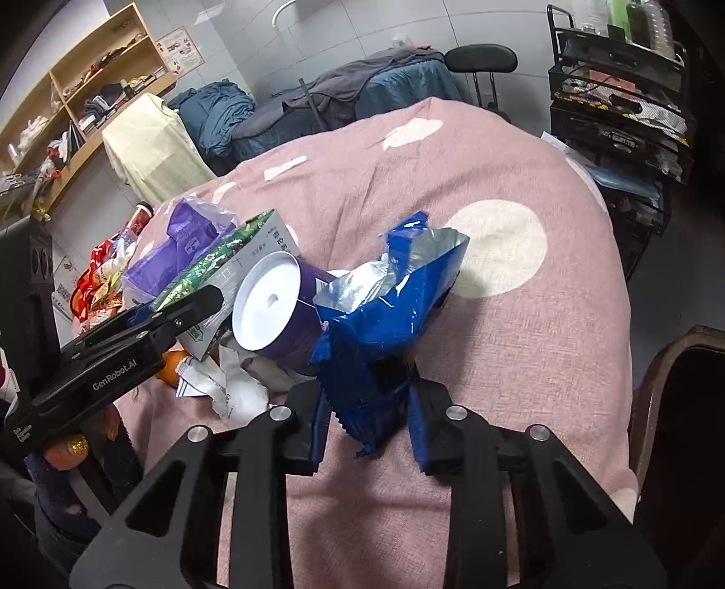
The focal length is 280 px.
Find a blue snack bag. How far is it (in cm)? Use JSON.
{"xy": [374, 311], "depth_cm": 9.3}
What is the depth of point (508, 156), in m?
0.180
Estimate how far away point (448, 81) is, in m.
0.855
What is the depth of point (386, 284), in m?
0.101
